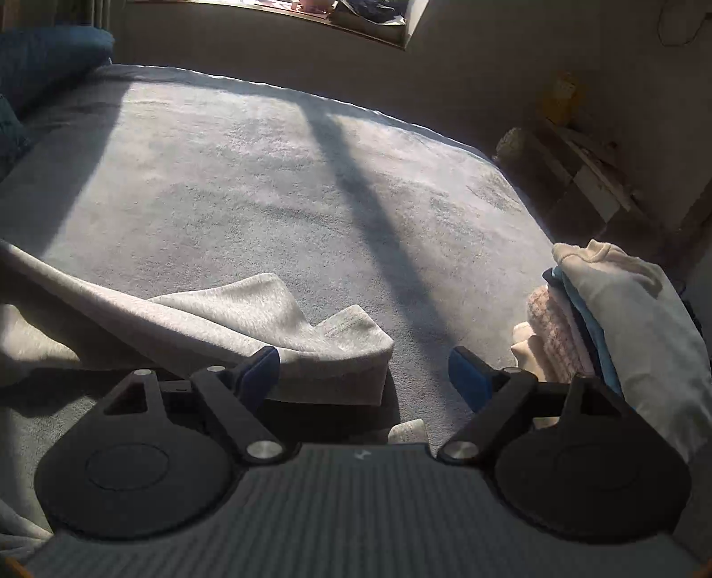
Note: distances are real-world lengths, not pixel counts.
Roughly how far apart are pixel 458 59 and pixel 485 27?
22.6 centimetres

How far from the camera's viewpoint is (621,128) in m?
1.186

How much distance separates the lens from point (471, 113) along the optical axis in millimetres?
1452

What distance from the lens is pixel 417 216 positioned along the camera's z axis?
56.5cm

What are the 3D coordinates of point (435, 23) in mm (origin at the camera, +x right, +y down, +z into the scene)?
(357, -1222, 1147)

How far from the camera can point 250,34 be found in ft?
3.840

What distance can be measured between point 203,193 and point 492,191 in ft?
2.133

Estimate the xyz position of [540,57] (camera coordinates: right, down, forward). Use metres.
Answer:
(0.902, -1.140, 1.156)

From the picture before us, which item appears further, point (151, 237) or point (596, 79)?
point (596, 79)

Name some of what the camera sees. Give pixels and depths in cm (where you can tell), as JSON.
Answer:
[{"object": "cuff", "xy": [343, 352]}, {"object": "grey bed cover", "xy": [267, 177], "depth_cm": 50.8}]

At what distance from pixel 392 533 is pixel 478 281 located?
50.4 cm

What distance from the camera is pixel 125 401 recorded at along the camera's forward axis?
0.074m

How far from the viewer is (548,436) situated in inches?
2.32

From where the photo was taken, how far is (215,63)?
1246mm

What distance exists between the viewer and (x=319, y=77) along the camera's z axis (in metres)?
1.354

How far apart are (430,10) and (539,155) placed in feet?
2.869

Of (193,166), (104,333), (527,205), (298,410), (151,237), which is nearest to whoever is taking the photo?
(104,333)

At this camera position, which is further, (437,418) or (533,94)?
(533,94)
